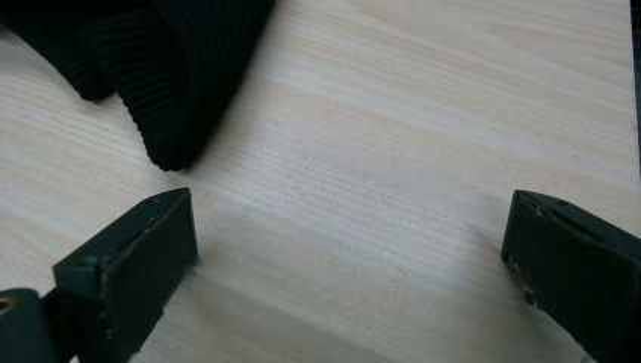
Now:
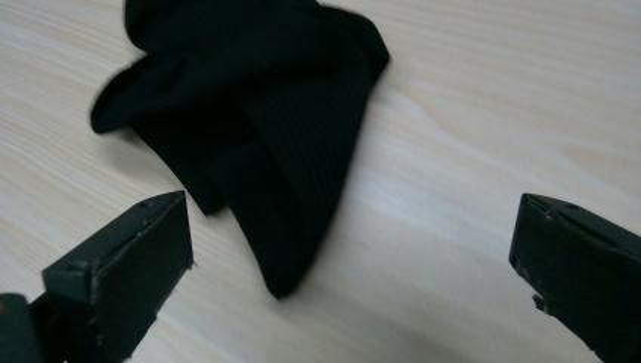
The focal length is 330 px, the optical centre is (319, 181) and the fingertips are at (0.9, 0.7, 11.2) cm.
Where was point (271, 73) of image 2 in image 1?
out of view
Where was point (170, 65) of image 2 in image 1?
out of view
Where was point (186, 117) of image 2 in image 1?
out of view
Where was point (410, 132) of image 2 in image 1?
[328, 16]
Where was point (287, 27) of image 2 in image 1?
out of view
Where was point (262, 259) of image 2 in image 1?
[149, 139]
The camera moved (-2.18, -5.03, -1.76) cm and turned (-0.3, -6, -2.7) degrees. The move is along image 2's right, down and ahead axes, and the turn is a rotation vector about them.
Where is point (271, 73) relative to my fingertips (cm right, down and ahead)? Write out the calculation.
In image 1: out of view, so can't triangulate
Depth ≈ 16.0 cm
Right of the camera = (x − centre x) × depth / focal length = (271 − 319) × 16.0 / 330 = -2.3 cm
Down from the camera = (y − centre y) × depth / focal length = (73 − 181) × 16.0 / 330 = -5.2 cm
From the fingertips = (right, down, depth) − fingertips = (-2.3, -5.2, 16.0) − (0.9, 0.7, 11.2) = (-3.2, -5.9, 4.8) cm
Would the fingertips close on that exact spot? no
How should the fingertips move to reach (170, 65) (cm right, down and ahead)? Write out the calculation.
In image 1: out of view, so can't triangulate
Depth ≈ 18.0 cm
Right of the camera = (x − centre x) × depth / focal length = (170 − 319) × 18.0 / 330 = -8.1 cm
Down from the camera = (y − centre y) × depth / focal length = (65 − 181) × 18.0 / 330 = -6.3 cm
From the fingertips = (right, down, depth) − fingertips = (-8.1, -6.3, 18.0) − (0.9, 0.7, 11.2) = (-9.0, -7.0, 6.8) cm
Would the fingertips close on that exact spot? no
